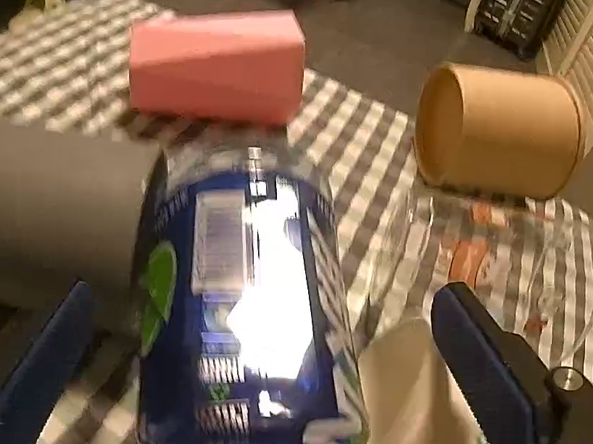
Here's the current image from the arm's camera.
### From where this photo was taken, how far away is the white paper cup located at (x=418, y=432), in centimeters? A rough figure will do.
Maybe 10 cm.

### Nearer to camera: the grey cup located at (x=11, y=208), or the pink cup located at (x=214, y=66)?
The grey cup is nearer.

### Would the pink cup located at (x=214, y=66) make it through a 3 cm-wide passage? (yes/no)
No

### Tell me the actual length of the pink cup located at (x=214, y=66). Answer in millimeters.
Around 96 mm, longest side.

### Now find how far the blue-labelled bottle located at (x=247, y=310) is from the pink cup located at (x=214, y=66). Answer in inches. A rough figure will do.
About 6 in, straight-line.

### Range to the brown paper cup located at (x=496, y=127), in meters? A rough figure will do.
It's about 0.22 m away.

